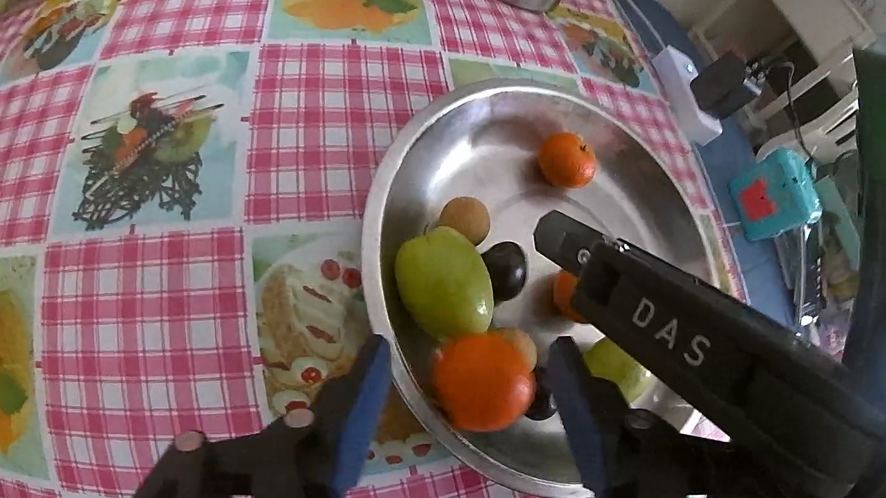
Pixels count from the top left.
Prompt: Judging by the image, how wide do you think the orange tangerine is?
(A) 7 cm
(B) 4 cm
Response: (B) 4 cm

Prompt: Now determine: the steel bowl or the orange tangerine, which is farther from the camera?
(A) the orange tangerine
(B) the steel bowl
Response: (B) the steel bowl

